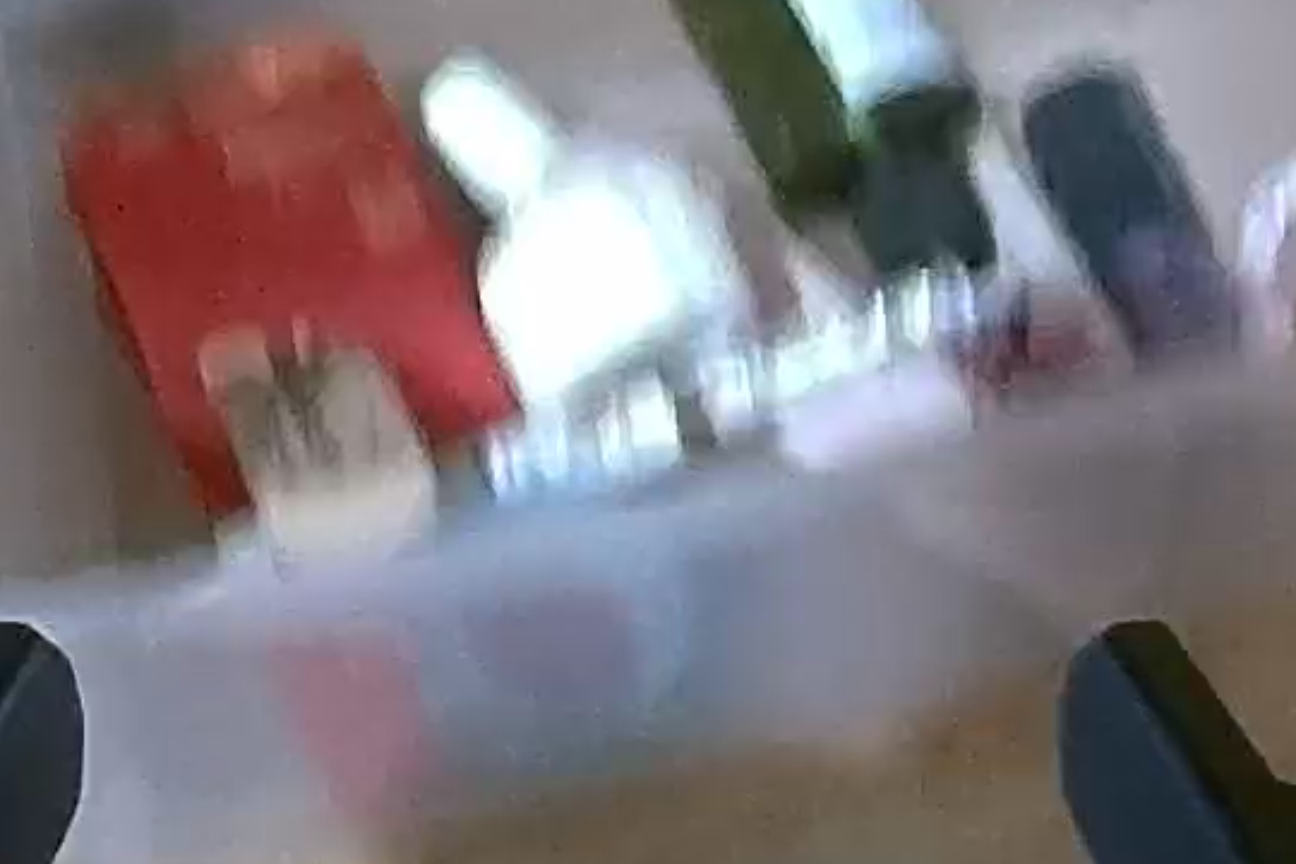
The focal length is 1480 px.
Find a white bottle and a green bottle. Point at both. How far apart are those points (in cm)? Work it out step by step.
White bottle: pixel (606, 267), depth ≈ 20.7 cm
Green bottle: pixel (846, 94), depth ≈ 24.0 cm
Gap in the image plane ≈ 4.9 cm
Depth gap = 24.0 − 20.7 = 3.3 cm
Distance = √(gap in the image plane² + depth gap²) = √(4.9² + 3.3²) = 5.9 cm
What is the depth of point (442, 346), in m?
0.228
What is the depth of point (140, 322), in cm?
22.2
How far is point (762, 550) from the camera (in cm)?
14.7
